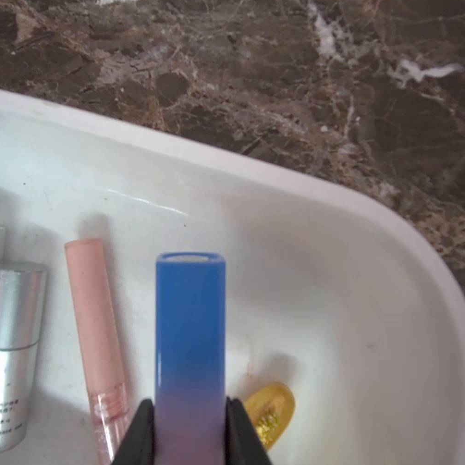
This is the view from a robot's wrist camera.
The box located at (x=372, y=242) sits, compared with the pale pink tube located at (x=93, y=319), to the right in the photo.
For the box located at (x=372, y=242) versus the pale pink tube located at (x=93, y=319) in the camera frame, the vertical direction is up.
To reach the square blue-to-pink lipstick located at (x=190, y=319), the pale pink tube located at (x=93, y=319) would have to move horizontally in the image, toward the right.
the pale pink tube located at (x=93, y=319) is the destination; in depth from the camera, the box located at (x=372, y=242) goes farther
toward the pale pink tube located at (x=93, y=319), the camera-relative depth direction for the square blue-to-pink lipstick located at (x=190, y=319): farther
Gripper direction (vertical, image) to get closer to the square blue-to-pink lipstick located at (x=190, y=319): up.
